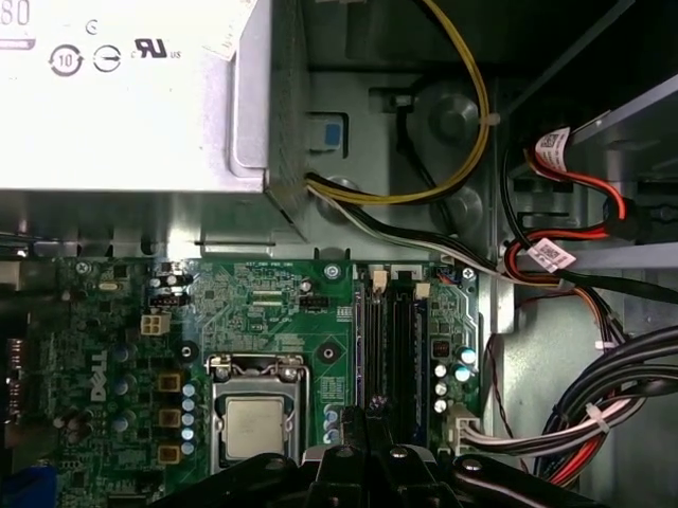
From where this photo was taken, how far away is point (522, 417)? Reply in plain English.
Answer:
23.7 cm, roughly.
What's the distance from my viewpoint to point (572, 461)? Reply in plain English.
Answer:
Depth: 17.3 cm.
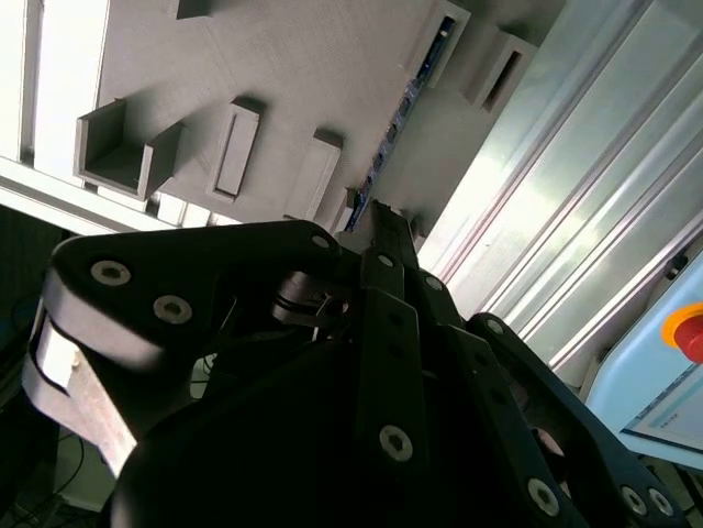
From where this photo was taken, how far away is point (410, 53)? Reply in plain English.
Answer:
22.2 cm, roughly.
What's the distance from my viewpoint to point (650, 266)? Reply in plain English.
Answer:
Depth: 28.9 cm.
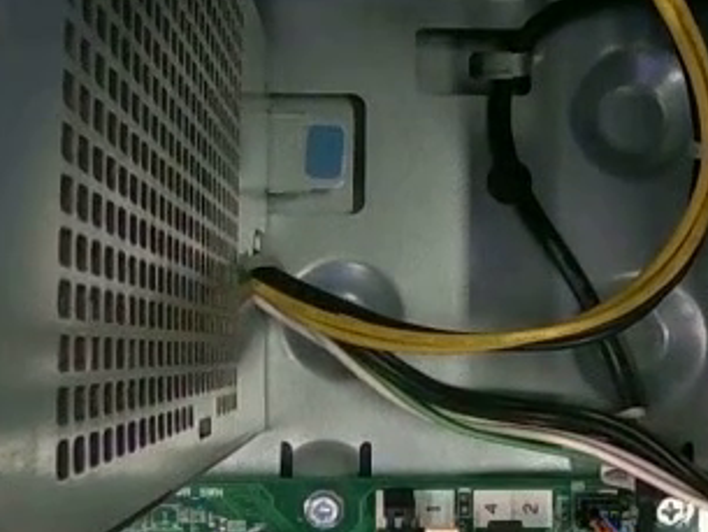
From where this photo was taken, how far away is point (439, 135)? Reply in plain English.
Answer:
20.9 cm, roughly.
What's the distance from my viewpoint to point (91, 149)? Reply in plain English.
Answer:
Depth: 8.2 cm.
